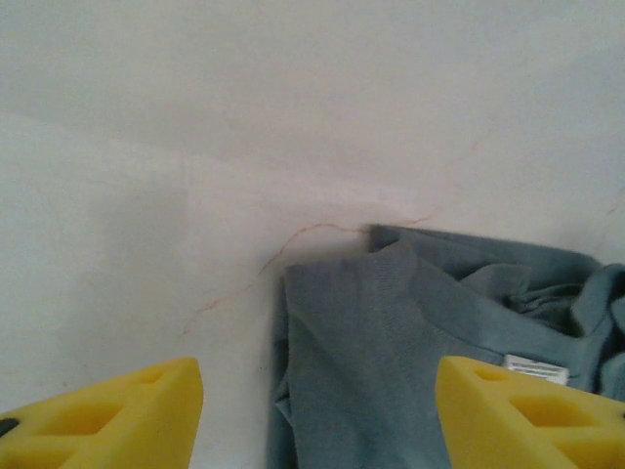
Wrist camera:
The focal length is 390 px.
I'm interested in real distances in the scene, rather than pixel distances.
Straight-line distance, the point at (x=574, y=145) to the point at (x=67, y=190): 0.269 m.
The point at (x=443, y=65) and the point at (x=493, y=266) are 0.105 m apart.
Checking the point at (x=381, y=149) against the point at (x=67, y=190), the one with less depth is the point at (x=67, y=190).
